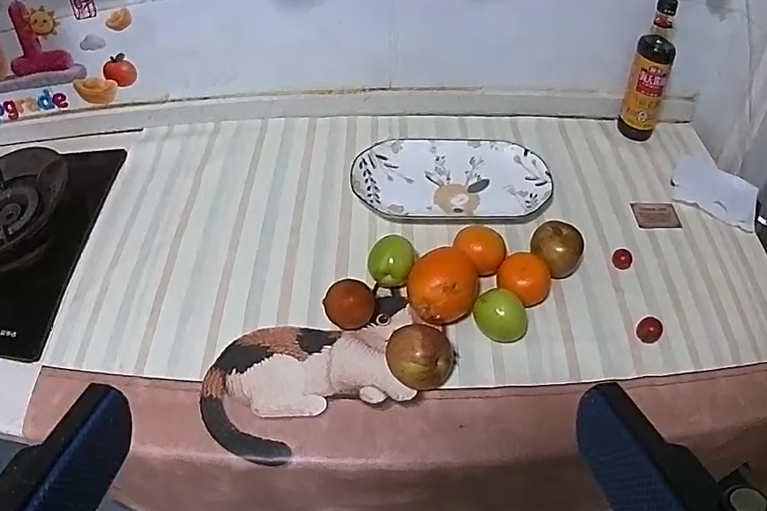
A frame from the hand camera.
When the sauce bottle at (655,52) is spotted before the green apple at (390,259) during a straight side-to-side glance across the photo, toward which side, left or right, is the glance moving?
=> Left
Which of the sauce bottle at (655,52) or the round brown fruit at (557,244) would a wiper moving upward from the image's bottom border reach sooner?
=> The round brown fruit
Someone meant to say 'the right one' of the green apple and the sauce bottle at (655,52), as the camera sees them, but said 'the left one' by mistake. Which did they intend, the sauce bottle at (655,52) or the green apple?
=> The sauce bottle
